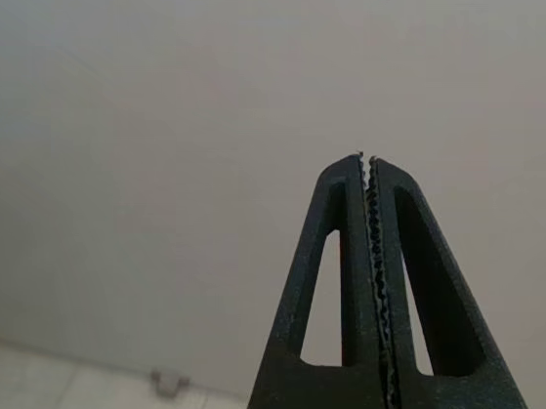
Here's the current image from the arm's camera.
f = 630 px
[request] When you look at this photo, can you tell me which of the two, point <500, 228> or point <267, 237>, is positioned farther away from the camera that took it?
[reply] Point <267, 237>
[request] I need to know which is nearer the camera, point <440, 100> or point <187, 376>.
[reply] Point <440, 100>
[request] camera to point <120, 120> distance pls
[reply] 58 centimeters
[request] the depth at point <17, 9>?
[reply] 53 centimeters
[request] For this image, determine the depth of point <440, 114>.
[reply] 48 centimeters
[request] What is the direct line distance between point <120, 120> and point <440, 100>?
[reply] 29 centimeters
[request] For the log: distance between point <187, 376> and point <17, 9>?
[reply] 56 centimeters
